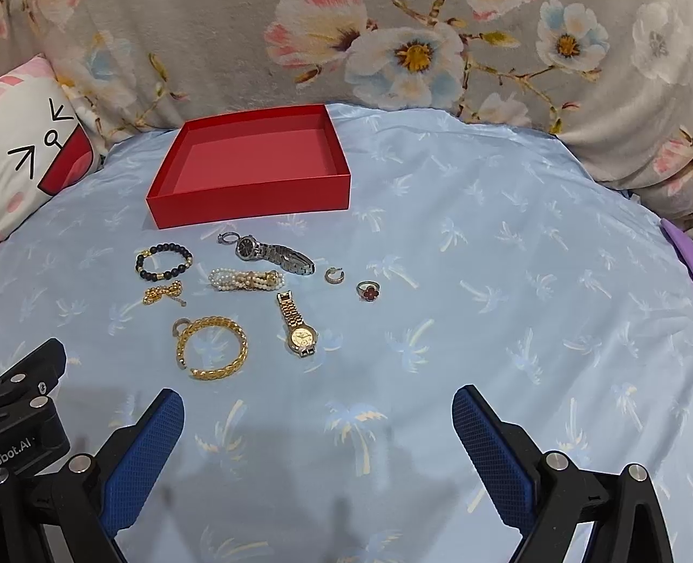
In the real scene, the empty red box at (252, 202) and the gold cuff at (212, 347) are separated by nineteen centimetres, point to point.
The silver watch at (275, 254) has a depth from the camera of thirty-three centimetres.
Measured from the camera, the farther of the gold cuff at (212, 347) and the floral blanket at (371, 34) is the floral blanket.
For the empty red box at (252, 202) versus the gold watch at (298, 326), the deeper object is the empty red box.
The photo places the spot at pixel (87, 134) at a depth of fifty-three centimetres.
Subtracting the depth of the spot at pixel (583, 450) from that of the spot at pixel (404, 269) gives fourteen centimetres.
From the lens, the spot at pixel (100, 180) is about forty-six centimetres away.
